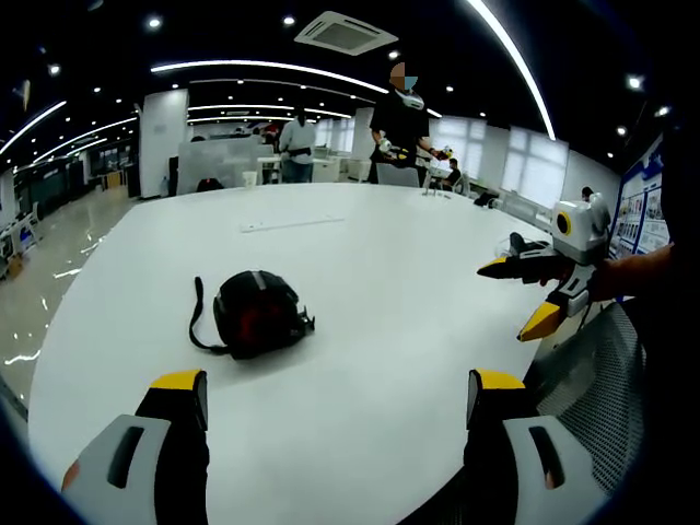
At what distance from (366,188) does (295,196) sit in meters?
0.485

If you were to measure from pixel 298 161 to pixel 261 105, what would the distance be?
13.170ft

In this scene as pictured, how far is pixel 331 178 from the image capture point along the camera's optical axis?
3.660 meters

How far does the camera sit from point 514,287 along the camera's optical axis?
1.395 ft

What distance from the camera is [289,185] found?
1.100 meters

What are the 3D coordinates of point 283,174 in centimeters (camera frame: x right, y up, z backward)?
(-81.8, 124.5, -286.8)

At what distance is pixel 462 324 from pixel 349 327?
17.0 centimetres

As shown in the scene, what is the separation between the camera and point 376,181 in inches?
59.68

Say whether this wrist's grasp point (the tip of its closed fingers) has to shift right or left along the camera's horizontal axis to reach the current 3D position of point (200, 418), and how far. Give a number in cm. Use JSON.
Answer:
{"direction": "left", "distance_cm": 6.1}

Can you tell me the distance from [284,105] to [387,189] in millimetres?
5804

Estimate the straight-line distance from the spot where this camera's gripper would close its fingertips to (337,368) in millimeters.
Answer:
123

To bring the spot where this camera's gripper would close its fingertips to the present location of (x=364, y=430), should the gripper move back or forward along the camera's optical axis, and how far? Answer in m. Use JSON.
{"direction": "forward", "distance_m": 0.052}

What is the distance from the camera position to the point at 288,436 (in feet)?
0.505

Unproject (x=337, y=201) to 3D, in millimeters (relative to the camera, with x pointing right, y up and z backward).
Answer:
(-28, 249, -862)

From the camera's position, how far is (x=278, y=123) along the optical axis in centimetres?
531.8

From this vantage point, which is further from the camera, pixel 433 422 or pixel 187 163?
pixel 187 163

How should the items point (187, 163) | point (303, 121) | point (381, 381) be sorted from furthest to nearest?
point (303, 121)
point (187, 163)
point (381, 381)

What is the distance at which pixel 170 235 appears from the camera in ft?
1.515

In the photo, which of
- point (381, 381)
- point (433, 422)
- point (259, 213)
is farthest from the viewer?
point (259, 213)

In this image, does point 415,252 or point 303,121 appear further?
point 303,121

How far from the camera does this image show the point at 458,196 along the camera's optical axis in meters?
1.713

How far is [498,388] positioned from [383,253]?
1.409 ft

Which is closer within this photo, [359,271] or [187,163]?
[359,271]

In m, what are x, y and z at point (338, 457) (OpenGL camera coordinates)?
(-0.005, -0.156, -0.142)

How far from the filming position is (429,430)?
16.6 centimetres

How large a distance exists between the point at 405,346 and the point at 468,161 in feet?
20.364

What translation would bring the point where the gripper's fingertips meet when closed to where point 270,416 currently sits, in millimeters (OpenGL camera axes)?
(-70, -75, -53)
